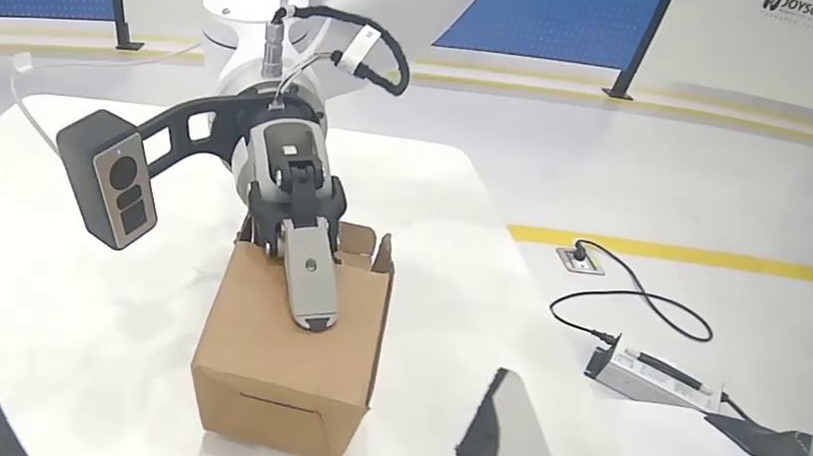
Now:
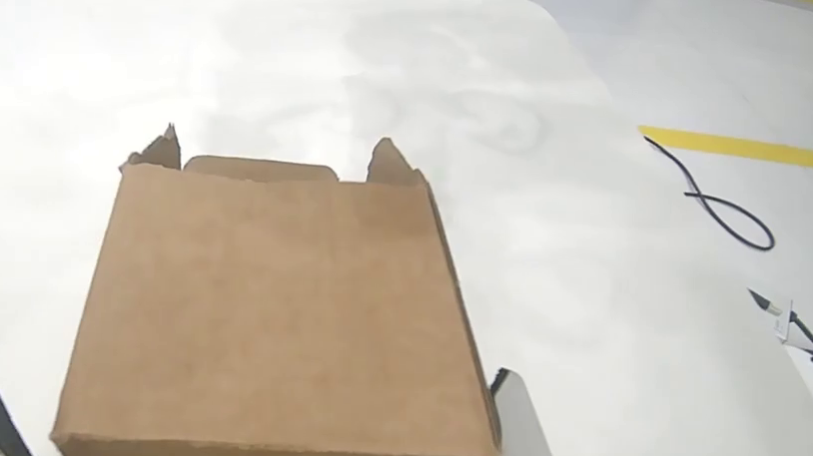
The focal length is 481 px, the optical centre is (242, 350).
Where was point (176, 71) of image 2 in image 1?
[211, 191]
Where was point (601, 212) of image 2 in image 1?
[477, 290]
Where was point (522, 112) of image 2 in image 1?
[436, 227]
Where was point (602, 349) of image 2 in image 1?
[460, 365]
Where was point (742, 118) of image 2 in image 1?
[687, 229]
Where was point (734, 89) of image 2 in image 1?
[681, 204]
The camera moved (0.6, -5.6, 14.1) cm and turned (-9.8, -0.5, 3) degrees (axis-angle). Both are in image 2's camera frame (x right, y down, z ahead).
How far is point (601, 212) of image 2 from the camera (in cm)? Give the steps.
Match in image 1: (477, 290)
Lens distortion: too large to triangulate
Depth by eye ~ 25.2 cm
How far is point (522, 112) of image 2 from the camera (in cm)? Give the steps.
Match in image 1: (436, 227)
Lens distortion: too large to triangulate
Depth by eye ~ 30.5 cm
